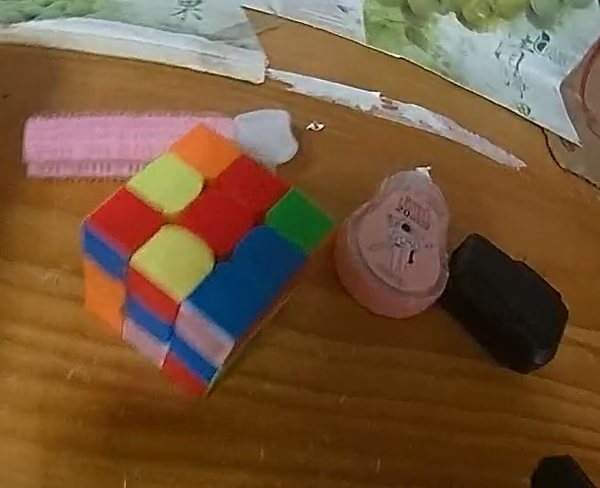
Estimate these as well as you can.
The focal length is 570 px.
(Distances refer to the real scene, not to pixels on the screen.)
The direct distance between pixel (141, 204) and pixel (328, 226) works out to fifty-six millimetres.
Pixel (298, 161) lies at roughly two hundred fifty-seven millimetres from the camera.
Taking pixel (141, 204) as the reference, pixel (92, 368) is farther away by twenty-four millimetres.
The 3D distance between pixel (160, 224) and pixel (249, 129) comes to eighty millimetres.
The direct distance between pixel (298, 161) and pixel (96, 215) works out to one hundred twenty-five millimetres.
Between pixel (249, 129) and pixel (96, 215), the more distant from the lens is pixel (249, 129).
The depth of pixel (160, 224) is one hundred fifty-three millimetres.
